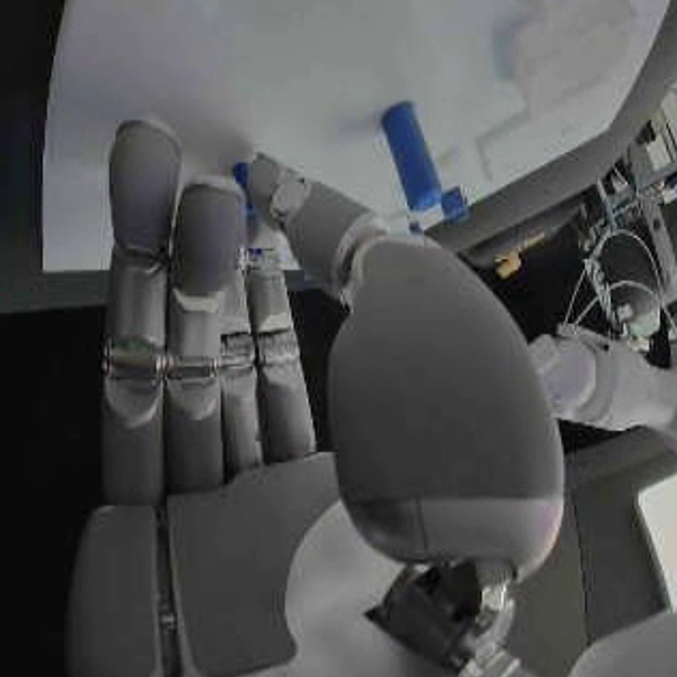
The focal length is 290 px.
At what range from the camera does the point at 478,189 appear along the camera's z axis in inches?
10.95

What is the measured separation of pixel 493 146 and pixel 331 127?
0.150 metres

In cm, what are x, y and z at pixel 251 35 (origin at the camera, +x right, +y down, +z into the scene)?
(-2.6, -7.6, 6.6)

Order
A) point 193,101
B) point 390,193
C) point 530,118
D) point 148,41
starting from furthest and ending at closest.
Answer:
point 390,193 > point 530,118 > point 193,101 > point 148,41

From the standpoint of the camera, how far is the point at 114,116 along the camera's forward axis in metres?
0.068

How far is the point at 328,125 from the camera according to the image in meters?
0.122

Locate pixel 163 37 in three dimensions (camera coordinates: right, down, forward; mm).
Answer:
(-50, -69, 54)

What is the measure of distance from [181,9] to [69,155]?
66 millimetres

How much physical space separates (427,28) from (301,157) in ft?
0.264

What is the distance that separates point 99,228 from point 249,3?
0.125 m

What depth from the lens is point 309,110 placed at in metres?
0.108

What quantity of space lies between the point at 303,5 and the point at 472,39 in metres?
0.080

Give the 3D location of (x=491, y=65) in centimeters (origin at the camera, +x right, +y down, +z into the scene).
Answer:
(8.2, -10.8, 10.8)

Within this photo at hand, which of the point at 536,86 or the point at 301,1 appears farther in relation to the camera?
the point at 536,86

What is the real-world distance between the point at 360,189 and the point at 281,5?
13.9cm

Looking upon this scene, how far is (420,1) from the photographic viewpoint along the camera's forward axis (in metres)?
0.071

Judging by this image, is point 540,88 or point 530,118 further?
point 530,118

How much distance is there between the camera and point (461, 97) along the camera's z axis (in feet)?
0.422

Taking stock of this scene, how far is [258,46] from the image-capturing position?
0.232ft

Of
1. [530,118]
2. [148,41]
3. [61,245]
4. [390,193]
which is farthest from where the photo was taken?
[390,193]

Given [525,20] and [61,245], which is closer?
[525,20]

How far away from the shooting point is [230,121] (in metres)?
0.096

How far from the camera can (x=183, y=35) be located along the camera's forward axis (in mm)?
56
